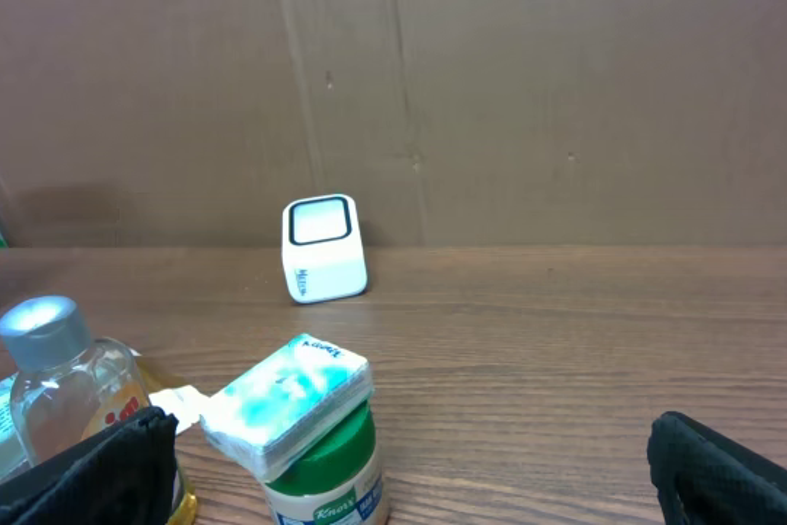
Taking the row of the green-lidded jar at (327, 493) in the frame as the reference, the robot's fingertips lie above it.
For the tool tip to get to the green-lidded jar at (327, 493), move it 0.049 m left, 0.131 m down and 0.092 m forward.
